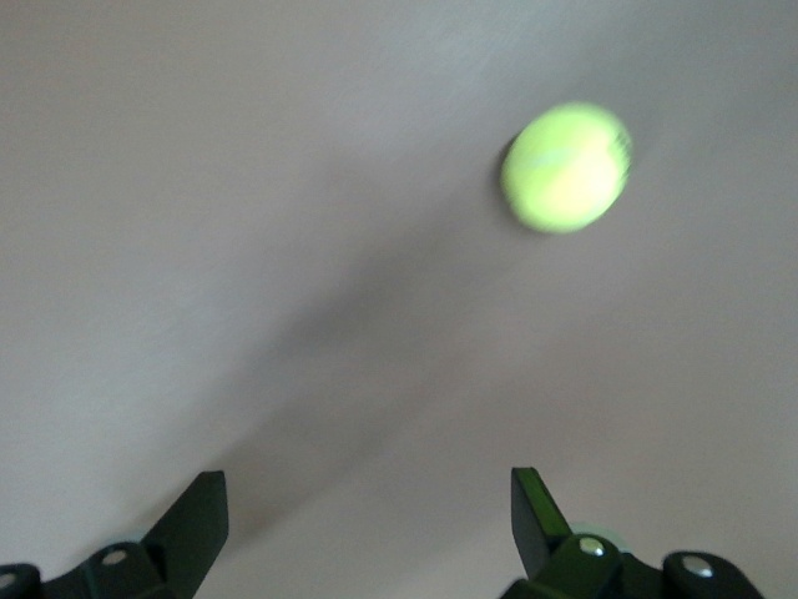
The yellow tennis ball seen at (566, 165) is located 19.3 centimetres from the end effector's fingertips.
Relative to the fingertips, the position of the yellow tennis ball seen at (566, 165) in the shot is higher.
